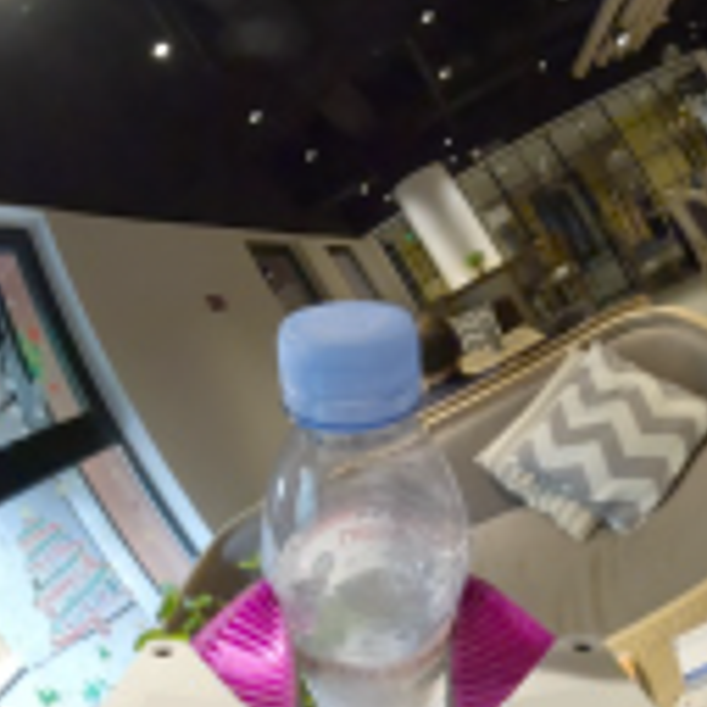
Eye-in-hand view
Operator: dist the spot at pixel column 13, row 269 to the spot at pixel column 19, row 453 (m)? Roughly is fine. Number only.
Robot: 0.8
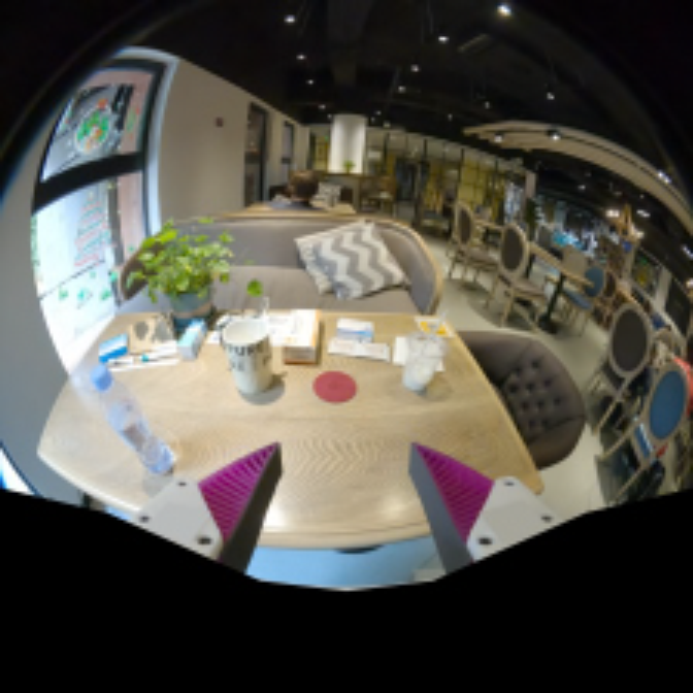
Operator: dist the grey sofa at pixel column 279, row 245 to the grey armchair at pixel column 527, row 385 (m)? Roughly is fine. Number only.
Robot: 1.5
